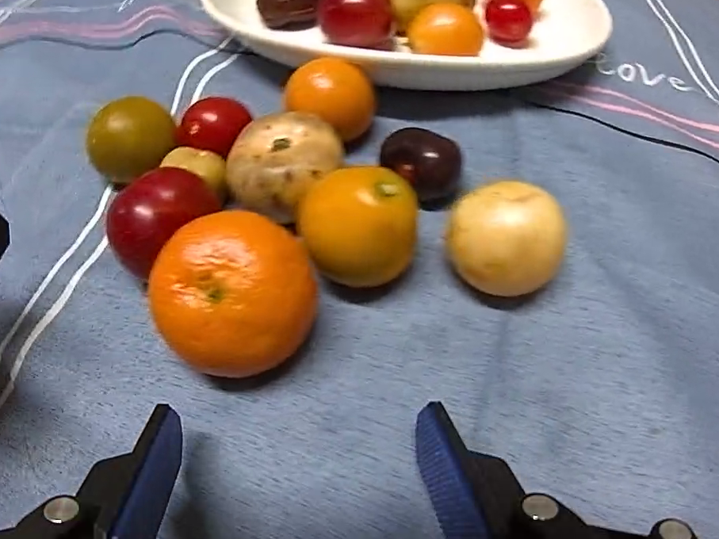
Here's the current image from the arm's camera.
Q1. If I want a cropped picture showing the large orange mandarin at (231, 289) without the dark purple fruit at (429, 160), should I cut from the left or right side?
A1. right

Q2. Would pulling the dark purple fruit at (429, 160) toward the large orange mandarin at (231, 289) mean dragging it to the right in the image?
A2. no

